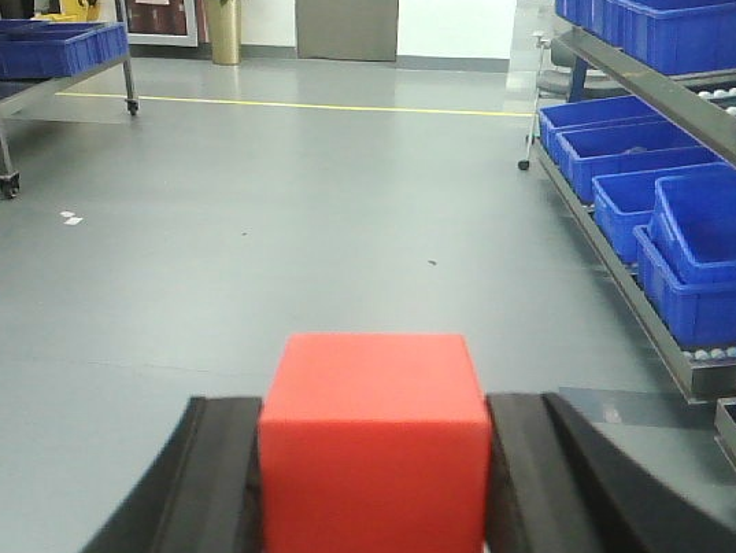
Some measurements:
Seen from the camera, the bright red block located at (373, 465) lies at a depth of 10 cm.
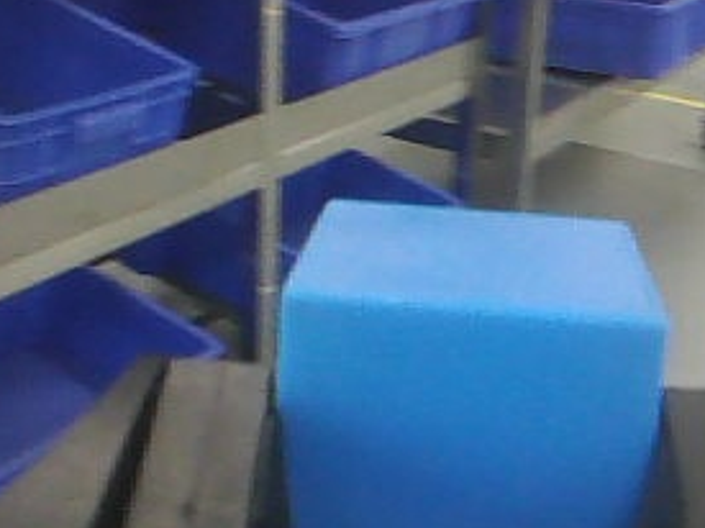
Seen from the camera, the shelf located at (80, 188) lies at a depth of 148 cm.
